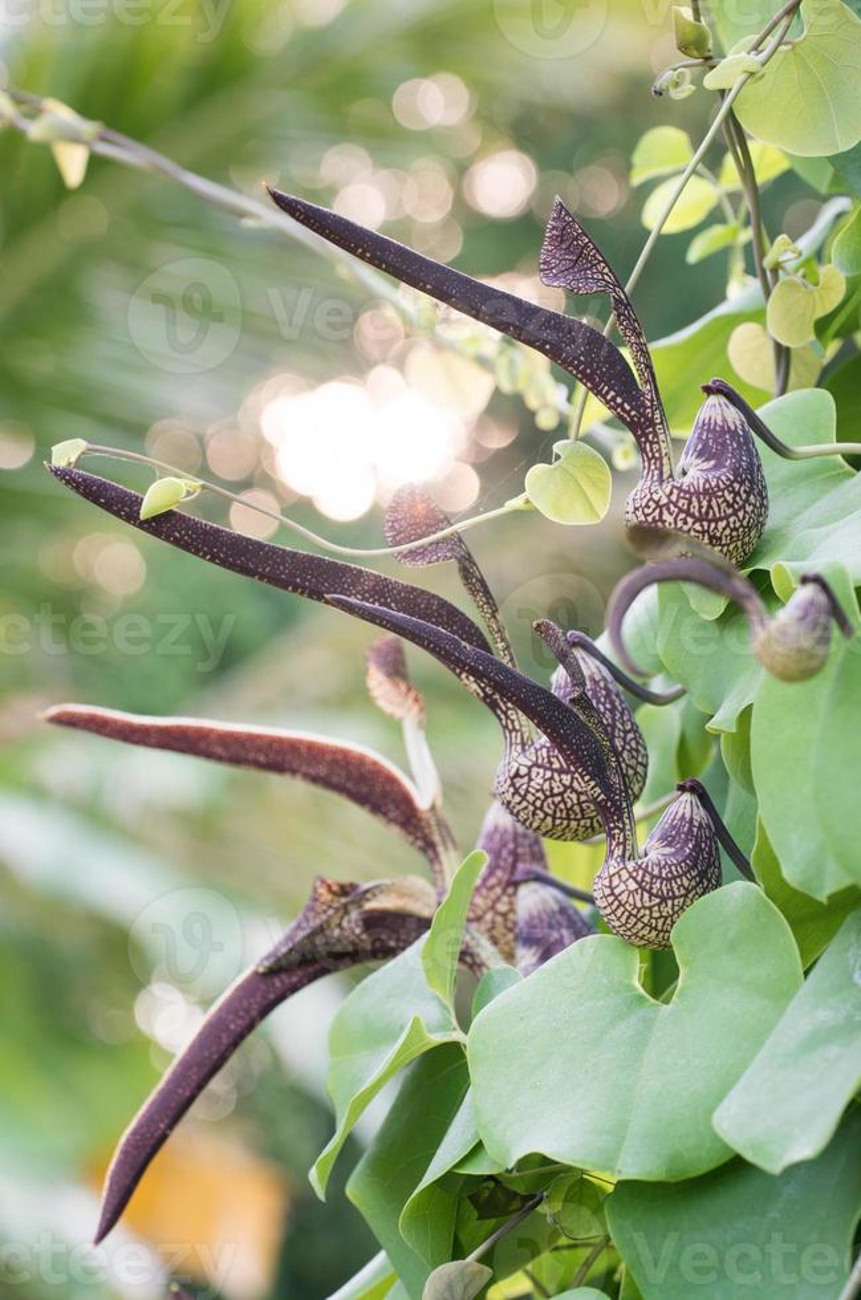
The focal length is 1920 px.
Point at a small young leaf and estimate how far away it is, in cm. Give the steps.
Position in the image: (450, 930)
Edges: (434, 991), (470, 853)
Apparent size = √((470 - 434)² + (991 - 853)²) = 143 px
Physical size ≈ 4.6 cm
Distance from the camera = focal length · physical size / apparent size = 1920 · 4.6 / 143 = 61.8 cm
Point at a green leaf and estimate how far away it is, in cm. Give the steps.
Position in the image: (633, 1044)
Edges: (482, 1140), (792, 941)
Apparent size = √((792 - 482)² + (1140 - 941)²) = 368 px
Physical size ≈ 10.4 cm
Distance from the camera = focal length · physical size / apparent size = 1920 · 10.4 / 368 = 54.3 cm
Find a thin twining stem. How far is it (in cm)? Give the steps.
Position in the image: (292, 523)
Edges: (81, 455), (527, 507)
Apparent size = √((527 - 81)² + (507 - 455)²) = 449 px
Physical size ≈ 14.7 cm
Distance from the camera = focal length · physical size / apparent size = 1920 · 14.7 / 449 = 62.9 cm
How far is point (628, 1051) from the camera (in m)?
0.545
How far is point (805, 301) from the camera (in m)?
0.655
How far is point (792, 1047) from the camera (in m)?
0.504
